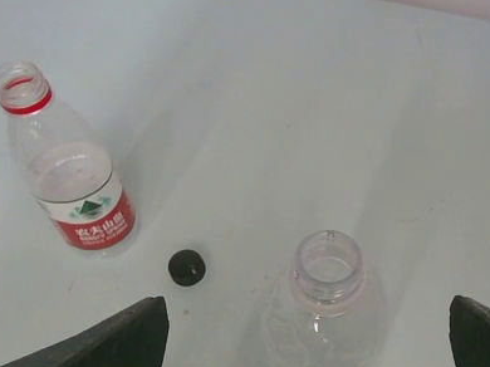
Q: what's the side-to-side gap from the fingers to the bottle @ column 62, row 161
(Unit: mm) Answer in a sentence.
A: The lateral offset of the bottle @ column 62, row 161 from the gripper fingertips is 170 mm to the left.
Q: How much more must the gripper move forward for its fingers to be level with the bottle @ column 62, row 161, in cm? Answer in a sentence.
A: The forward offset of the bottle @ column 62, row 161 from the gripper's fingertips along the gripper's pointing direction is 18.0 cm.
